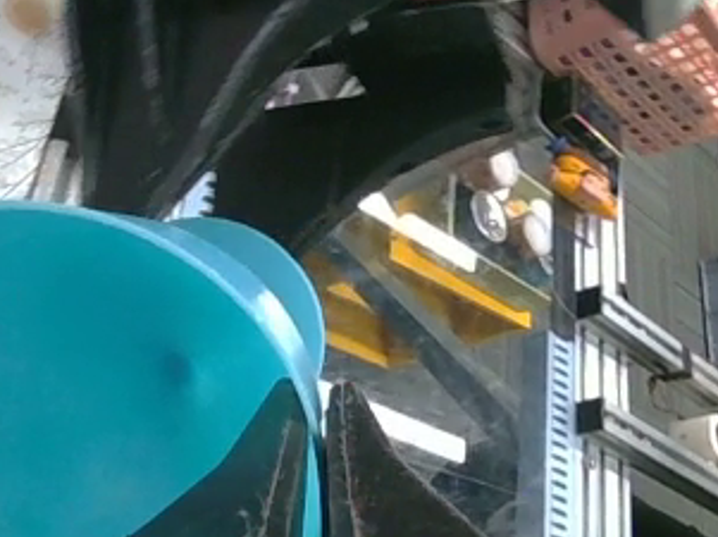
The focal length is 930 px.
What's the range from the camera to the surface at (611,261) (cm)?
about 93 cm

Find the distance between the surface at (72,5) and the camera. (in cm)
about 25 cm

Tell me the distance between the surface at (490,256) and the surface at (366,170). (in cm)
about 51 cm

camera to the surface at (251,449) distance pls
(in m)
about 0.11 m

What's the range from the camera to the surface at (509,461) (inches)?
about 29 in

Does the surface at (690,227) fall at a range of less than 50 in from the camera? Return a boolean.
false

